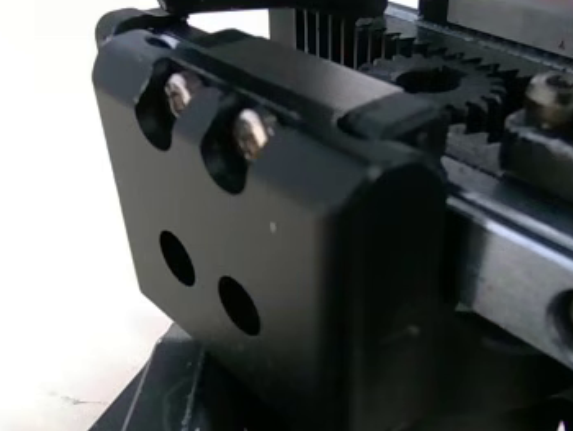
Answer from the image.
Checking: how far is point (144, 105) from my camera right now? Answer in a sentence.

It's roughly 6.5 cm from the lens.

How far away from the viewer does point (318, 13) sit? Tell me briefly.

Approximately 8.3 cm.

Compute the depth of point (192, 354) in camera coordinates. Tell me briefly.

Looks like 7.2 cm.

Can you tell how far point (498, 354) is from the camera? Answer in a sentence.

Point (498, 354) sits about 6.2 cm away.

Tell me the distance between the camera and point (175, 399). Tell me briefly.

6.7 cm from the camera.

